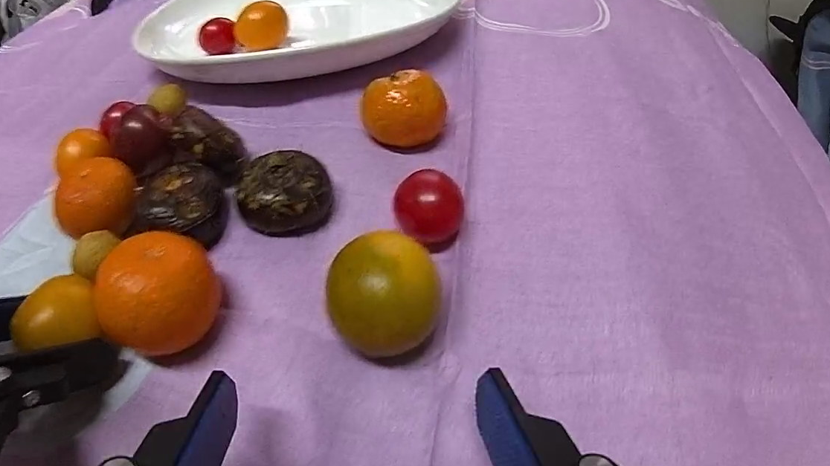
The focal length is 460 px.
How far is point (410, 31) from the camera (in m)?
0.24
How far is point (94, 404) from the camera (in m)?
0.14
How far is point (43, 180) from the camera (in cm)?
23.8
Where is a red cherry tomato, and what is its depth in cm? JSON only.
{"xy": [111, 117], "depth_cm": 23.1}
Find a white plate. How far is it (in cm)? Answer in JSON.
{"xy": [355, 13], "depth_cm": 33.8}
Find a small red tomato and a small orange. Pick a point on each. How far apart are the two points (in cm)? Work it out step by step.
Small red tomato: pixel (429, 204), depth ≈ 16.8 cm
Small orange: pixel (404, 110), depth ≈ 20.5 cm
Gap in the image plane ≈ 4.9 cm
Depth gap = 20.5 - 16.8 = 3.7 cm
Straight-line distance = sqrt(gap in the image plane^2 + depth gap^2) = sqrt(4.9^2 + 3.7^2) = 6.1 cm
